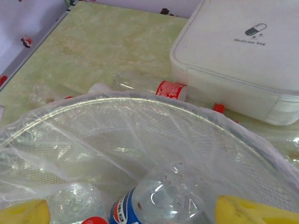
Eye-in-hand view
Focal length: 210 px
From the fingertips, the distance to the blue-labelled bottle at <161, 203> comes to 4.9 in.
